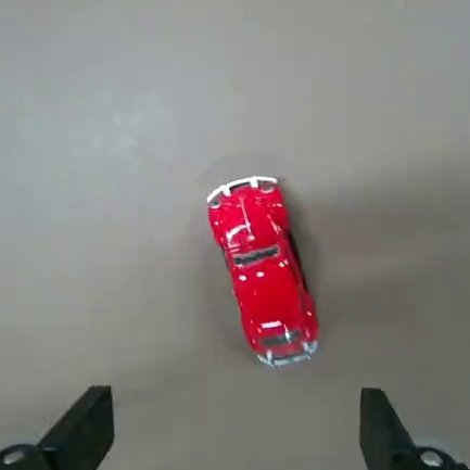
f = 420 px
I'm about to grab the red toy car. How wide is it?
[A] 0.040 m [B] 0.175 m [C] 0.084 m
[A]
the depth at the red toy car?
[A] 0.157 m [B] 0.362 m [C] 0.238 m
[C]
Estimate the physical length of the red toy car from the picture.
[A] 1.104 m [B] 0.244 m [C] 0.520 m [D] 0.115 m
[D]
